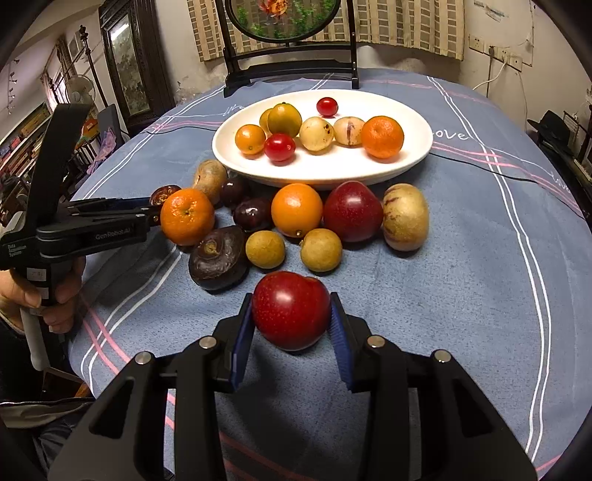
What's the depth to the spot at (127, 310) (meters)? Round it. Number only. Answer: 0.14
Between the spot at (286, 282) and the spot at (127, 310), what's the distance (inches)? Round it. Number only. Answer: 5
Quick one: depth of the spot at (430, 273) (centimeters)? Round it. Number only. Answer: 14
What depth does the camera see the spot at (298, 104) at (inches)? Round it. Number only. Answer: 12
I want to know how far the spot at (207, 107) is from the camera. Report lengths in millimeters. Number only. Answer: 452
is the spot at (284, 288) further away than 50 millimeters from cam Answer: yes
